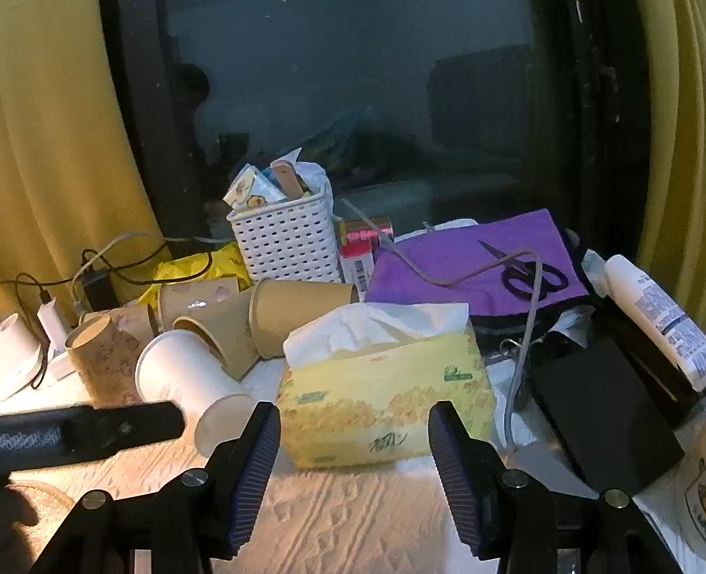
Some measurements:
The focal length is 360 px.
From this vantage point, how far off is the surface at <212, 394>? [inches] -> Around 7.9 inches.
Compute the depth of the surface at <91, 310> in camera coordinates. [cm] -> About 38.3 centimeters from the camera.
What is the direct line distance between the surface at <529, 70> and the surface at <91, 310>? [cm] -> 96.5 centimeters or so.
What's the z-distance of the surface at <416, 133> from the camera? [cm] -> Depth: 59.9 centimeters.
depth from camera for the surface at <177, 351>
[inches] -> Approximately 9.0 inches.
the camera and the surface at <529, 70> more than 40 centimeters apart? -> Yes.
